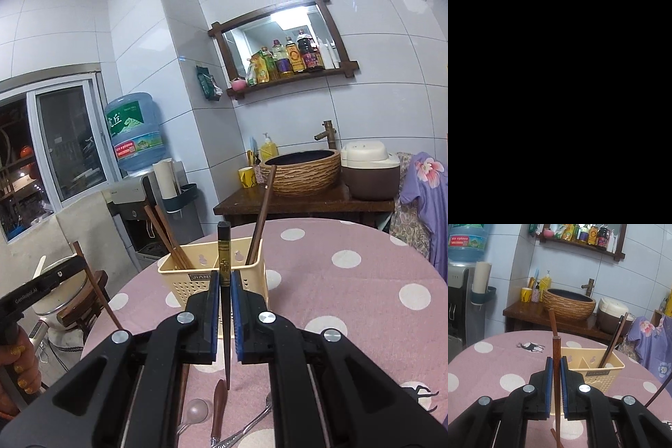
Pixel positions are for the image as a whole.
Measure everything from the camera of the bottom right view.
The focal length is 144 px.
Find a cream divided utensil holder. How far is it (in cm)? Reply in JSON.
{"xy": [603, 371], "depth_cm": 25.3}
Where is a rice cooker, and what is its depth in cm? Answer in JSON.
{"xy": [613, 313], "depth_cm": 79.3}
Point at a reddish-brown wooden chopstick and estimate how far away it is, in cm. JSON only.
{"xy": [557, 349], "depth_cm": 11.3}
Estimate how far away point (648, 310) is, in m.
1.240
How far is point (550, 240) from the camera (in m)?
1.108
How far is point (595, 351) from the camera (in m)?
0.317
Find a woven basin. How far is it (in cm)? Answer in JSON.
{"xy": [569, 305], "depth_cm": 85.4}
